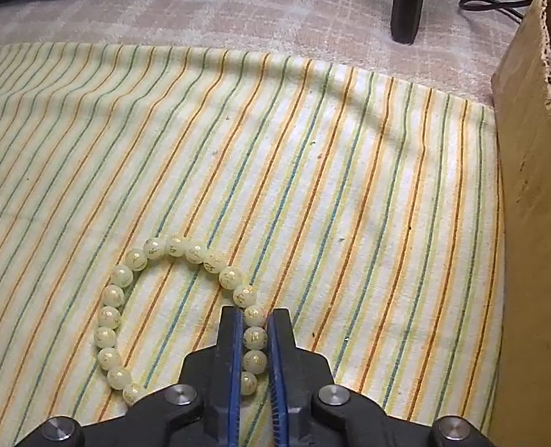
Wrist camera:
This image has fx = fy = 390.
Need depth of the spot at [290, 93] from the camera.
(a) 7.7 centimeters
(b) 5.4 centimeters
(c) 16.1 centimeters
(d) 11.2 centimeters
c
Ranking the spot at [271, 142] and the spot at [6, 68] by distance from the camera, which comes out farther?
(a) the spot at [271, 142]
(b) the spot at [6, 68]
b
Depth-wise, how much farther is the spot at [323, 125] than the spot at [413, 366]?
(a) 6.4 centimeters
(b) 3.7 centimeters
b
